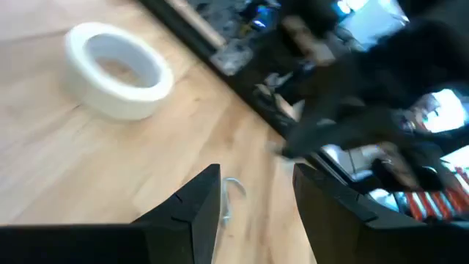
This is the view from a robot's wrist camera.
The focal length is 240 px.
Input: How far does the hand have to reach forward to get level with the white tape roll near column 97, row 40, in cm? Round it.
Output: Approx. 19 centimeters
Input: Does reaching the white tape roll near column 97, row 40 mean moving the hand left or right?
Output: Left
